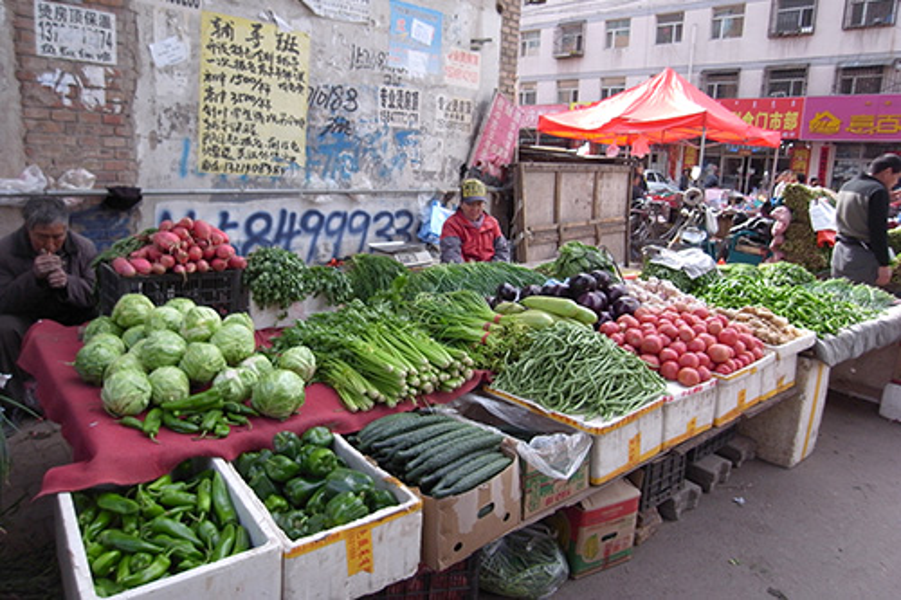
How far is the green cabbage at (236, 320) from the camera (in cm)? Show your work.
Opposite edges: (222, 320), (255, 327)
Physical span: about 18.0 cm
Apparent span = sqrt((255 - 222)^2 + (327 - 320)^2) = 34 px
Focal length: about 620 px
Distance = focal length * physical span / apparent span = 620 * 18.0 / 34 = 328.2 cm
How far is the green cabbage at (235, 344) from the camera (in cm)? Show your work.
Opposite edges: (223, 324), (249, 356)
Physical span: about 20.4 cm
Apparent span = sqrt((249 - 223)^2 + (356 - 324)^2) = 41 px
Distance = focal length * physical span / apparent span = 620 * 20.4 / 41 = 308.5 cm
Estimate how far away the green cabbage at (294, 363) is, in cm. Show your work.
Opposite edges: (278, 355), (314, 374)
Physical span: about 20.2 cm
Apparent span = sqrt((314 - 278)^2 + (374 - 355)^2) = 41 px
Distance = focal length * physical span / apparent span = 620 * 20.2 / 41 = 305.5 cm
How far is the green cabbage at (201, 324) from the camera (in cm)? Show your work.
Opposite edges: (181, 323), (221, 323)
Physical span: about 20.3 cm
Apparent span = 221 - 181 = 40 px
Distance = focal length * physical span / apparent span = 620 * 20.3 / 40 = 314.6 cm
